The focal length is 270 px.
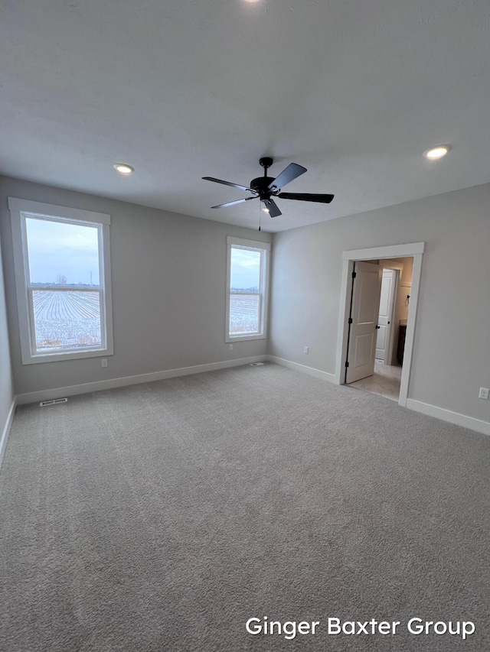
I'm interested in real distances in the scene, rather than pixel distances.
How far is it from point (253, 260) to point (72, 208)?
3126 mm

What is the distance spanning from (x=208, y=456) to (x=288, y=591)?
122 centimetres

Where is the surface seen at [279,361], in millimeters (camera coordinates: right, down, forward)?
(699, 722, 5562)

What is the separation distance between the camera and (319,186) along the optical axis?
10.0 feet

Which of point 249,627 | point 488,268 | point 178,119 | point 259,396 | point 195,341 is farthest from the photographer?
point 195,341

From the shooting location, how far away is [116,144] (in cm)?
231

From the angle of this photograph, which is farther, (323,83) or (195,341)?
(195,341)

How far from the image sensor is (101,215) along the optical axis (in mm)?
3664

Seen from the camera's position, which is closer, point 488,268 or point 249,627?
point 249,627

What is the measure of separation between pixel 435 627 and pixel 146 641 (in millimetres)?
1285

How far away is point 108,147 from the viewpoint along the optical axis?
236 centimetres

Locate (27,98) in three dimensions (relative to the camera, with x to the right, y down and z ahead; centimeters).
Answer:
(-144, -151, 179)

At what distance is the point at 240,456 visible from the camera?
244cm

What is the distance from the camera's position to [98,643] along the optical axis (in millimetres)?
1130

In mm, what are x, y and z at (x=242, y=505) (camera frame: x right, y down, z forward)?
(-19, 1253, 1889)

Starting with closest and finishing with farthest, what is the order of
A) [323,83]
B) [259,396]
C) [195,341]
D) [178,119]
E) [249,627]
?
[249,627], [323,83], [178,119], [259,396], [195,341]

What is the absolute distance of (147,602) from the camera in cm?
129

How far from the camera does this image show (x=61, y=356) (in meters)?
3.58

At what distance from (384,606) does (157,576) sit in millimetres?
1132

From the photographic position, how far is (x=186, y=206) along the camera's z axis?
3.99 meters

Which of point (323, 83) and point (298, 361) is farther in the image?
point (298, 361)

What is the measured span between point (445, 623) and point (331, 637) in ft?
1.78

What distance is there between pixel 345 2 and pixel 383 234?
9.89 ft
